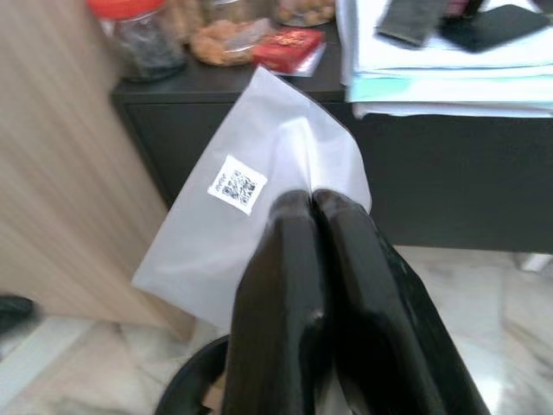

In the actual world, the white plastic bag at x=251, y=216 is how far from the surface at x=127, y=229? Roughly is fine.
About 52 centimeters.

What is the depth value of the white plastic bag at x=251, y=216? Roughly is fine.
Somewhere near 11 centimeters.

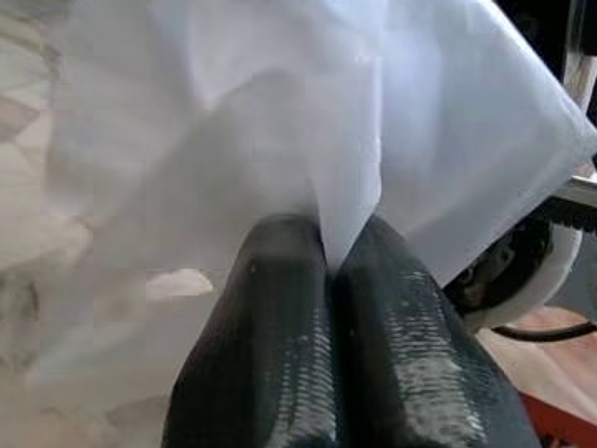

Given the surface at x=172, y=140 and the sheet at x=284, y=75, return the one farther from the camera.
The surface at x=172, y=140 is further.

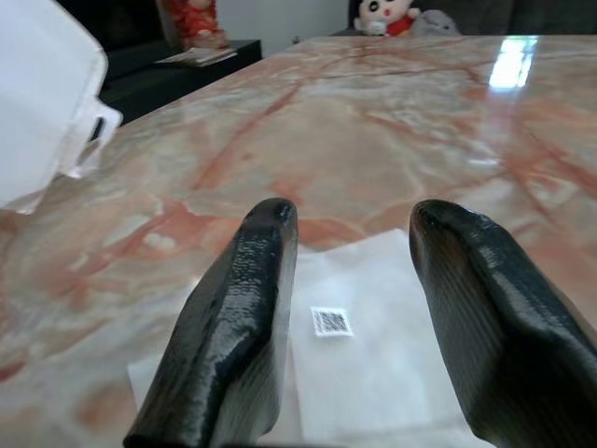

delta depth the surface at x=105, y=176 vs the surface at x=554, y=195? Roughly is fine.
By about 7 centimeters.

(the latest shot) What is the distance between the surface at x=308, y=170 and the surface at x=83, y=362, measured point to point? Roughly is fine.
I'd say 20 centimeters.

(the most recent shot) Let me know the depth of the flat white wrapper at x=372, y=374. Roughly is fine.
Somewhere near 15 centimeters.

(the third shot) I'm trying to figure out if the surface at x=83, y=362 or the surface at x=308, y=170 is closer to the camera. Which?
The nearer one is the surface at x=83, y=362.

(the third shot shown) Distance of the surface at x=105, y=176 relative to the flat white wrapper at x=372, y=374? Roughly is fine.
approx 28 centimeters

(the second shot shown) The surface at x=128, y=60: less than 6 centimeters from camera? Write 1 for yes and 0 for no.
0

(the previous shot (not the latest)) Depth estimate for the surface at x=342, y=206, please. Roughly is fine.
Estimated at 8 centimeters.

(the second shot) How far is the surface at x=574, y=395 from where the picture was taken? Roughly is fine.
38 centimeters, roughly.

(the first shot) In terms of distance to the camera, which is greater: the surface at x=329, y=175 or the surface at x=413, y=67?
My answer is the surface at x=413, y=67.

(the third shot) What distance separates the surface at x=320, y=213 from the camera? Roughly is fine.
Close to 25 centimeters.

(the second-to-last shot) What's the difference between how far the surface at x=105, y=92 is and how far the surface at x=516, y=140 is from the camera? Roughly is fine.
My estimate is 3 centimeters.

